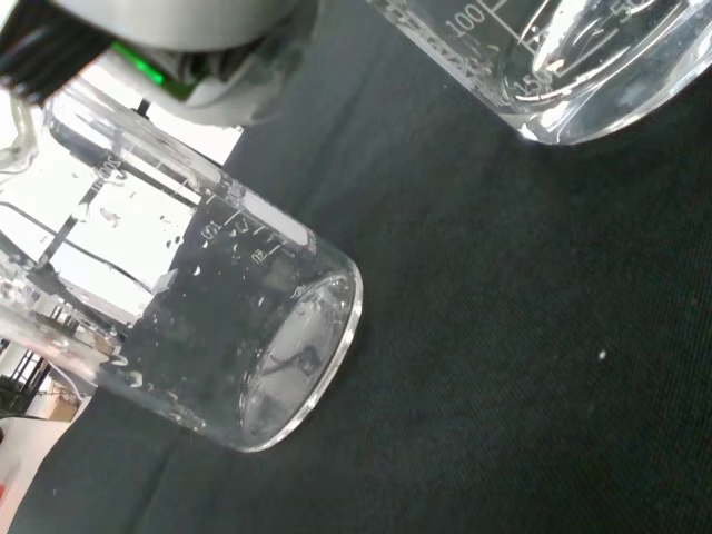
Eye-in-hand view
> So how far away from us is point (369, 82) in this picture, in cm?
30.8 cm
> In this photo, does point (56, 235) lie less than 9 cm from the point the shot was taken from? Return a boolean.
False
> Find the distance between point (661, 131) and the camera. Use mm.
122 mm
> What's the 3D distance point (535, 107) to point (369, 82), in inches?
7.1 in
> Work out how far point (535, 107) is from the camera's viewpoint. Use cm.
13.8 cm
